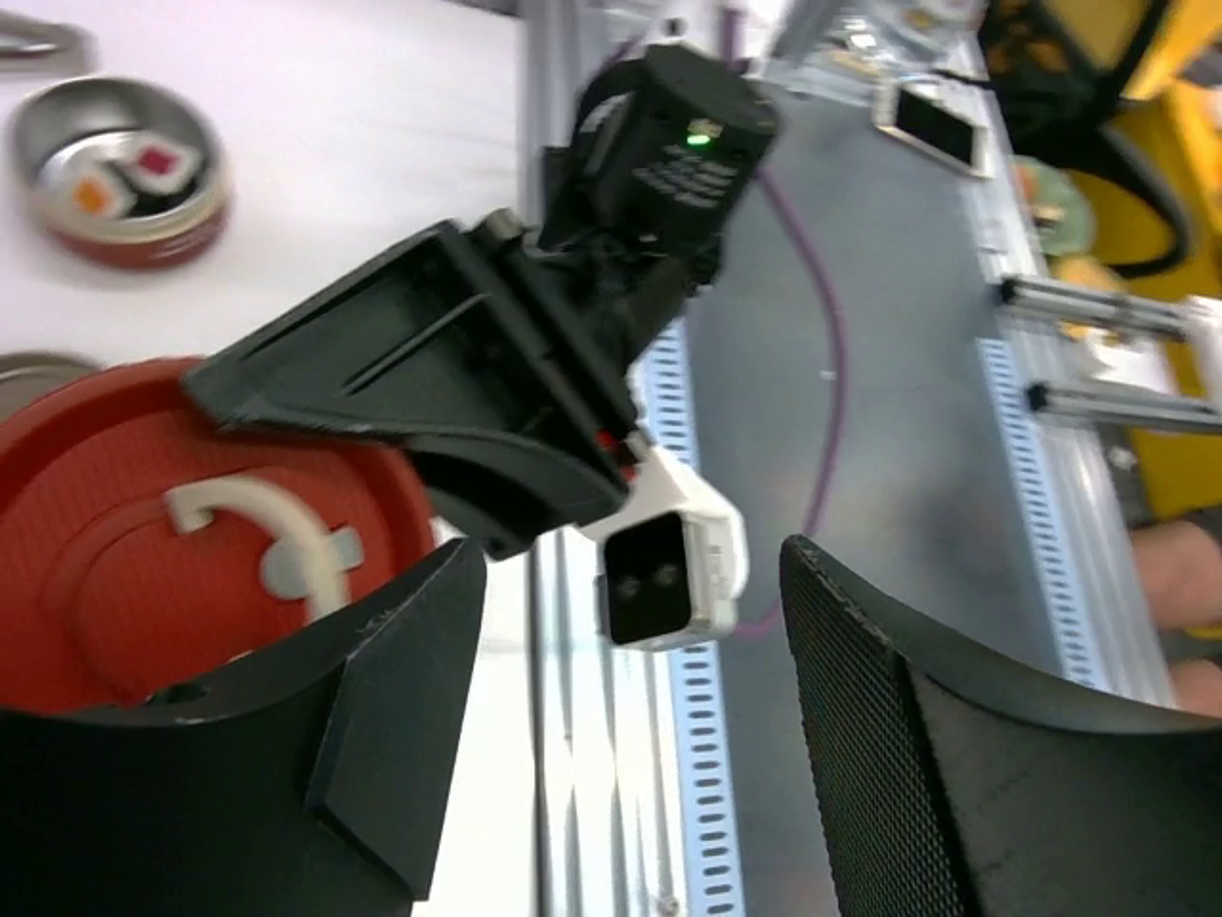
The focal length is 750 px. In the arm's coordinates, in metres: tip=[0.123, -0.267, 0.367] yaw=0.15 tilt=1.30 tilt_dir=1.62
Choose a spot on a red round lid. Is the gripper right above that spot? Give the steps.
Red round lid: at (125, 602)
Going straight down, the gripper lands at: (440, 708)
Offset right in the picture ≈ -0.101 m
Offset up in the picture ≈ -0.004 m
Picture right, in the arm's axes = (cos(yaw), sin(yaw)) = (cos(0.15), sin(0.15)) = (0.989, 0.149)
Picture up, in the arm's axes = (-sin(yaw), cos(yaw)) = (-0.149, 0.989)
Move = offset right · picture right + offset up · picture up = -0.101 · (0.989, 0.149) + (-0.004) · (-0.149, 0.989) = (-0.099, -0.019) m
Target = tip + move = (0.123, -0.267) + (-0.099, -0.019) = (0.024, -0.286) m
Length of the move = √((-0.099)² + (-0.019)²) = 0.101 m
Lined up (within 0.02 m)? 0.101 ≥ 0.02, so no
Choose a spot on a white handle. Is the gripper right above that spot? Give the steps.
White handle: at (273, 507)
Going straight down, the gripper lands at: (440, 708)
Offset right in the picture ≈ -0.073 m
Offset up in the picture ≈ 0.021 m
Picture right, in the arm's axes = (cos(yaw), sin(yaw)) = (cos(0.15), sin(0.15)) = (0.989, 0.149)
Picture up, in the arm's axes = (-sin(yaw), cos(yaw)) = (-0.149, 0.989)
Move = offset right · picture right + offset up · picture up = -0.073 · (0.989, 0.149) + 0.021 · (-0.149, 0.989) = (-0.075, 0.010) m
Target = tip + move = (0.123, -0.267) + (-0.075, 0.010) = (0.048, -0.257) m
Length of the move = √((-0.075)² + 0.010²) = 0.076 m
Lined up (within 0.02 m)? 0.076 ≥ 0.02, so no
